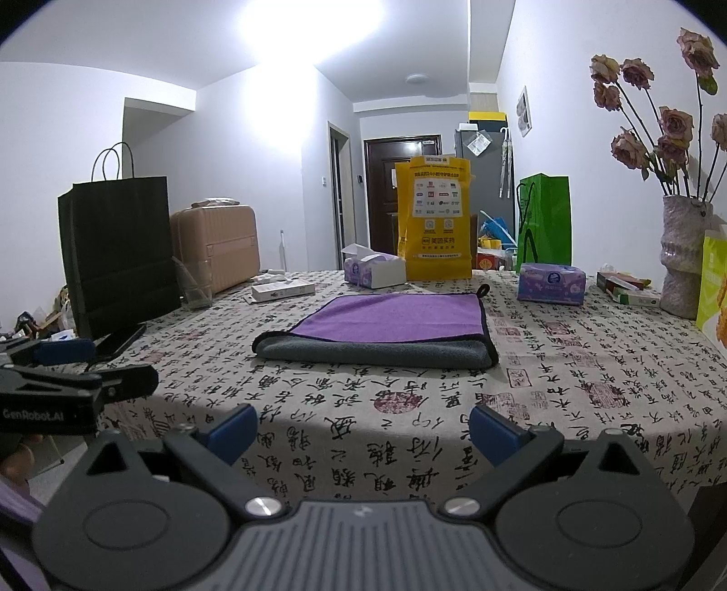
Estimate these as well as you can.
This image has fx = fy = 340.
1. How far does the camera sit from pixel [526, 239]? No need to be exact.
Around 0.8 metres
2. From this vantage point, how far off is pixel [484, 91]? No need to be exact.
Around 3.1 metres
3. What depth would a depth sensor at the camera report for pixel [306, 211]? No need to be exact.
Around 3.1 metres
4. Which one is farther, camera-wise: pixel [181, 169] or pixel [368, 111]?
Pixel [368, 111]
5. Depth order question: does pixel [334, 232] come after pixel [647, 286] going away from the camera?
Yes
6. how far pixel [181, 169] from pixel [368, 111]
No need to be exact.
Around 2.8 metres
